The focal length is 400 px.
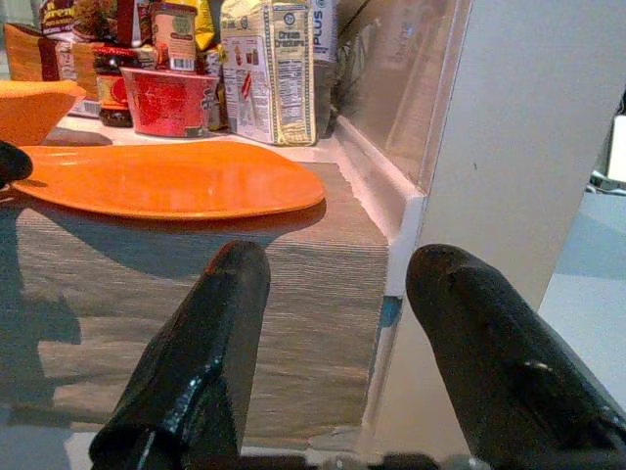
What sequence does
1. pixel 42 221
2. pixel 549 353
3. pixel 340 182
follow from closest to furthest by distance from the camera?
pixel 549 353, pixel 42 221, pixel 340 182

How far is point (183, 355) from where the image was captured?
2.38 inches

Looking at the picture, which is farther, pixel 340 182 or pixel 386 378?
pixel 340 182

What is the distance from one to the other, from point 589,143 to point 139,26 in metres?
0.62

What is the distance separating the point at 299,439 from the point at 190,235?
0.20 m

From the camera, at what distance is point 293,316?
0.872 feet

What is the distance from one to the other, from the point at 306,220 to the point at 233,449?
0.21 m

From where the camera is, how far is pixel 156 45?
503 millimetres

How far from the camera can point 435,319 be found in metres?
0.09

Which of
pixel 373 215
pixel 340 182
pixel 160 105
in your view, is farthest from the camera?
pixel 160 105

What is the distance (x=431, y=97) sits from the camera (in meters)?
0.24

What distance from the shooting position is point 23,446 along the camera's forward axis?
0.33m

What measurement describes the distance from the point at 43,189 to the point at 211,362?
0.753 feet

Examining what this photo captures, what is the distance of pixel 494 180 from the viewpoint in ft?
0.77

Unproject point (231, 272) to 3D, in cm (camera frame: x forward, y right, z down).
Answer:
(8.2, -1.7, 0.9)

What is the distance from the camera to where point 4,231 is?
23.7 centimetres

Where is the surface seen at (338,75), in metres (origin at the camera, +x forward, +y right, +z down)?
(0.670, 0.043, -0.264)

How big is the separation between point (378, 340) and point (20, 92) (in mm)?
356

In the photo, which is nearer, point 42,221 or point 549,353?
point 549,353

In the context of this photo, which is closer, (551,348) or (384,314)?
(551,348)

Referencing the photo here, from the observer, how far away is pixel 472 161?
230 mm

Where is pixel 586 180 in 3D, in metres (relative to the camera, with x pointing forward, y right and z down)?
(0.235, 0.164, -0.030)
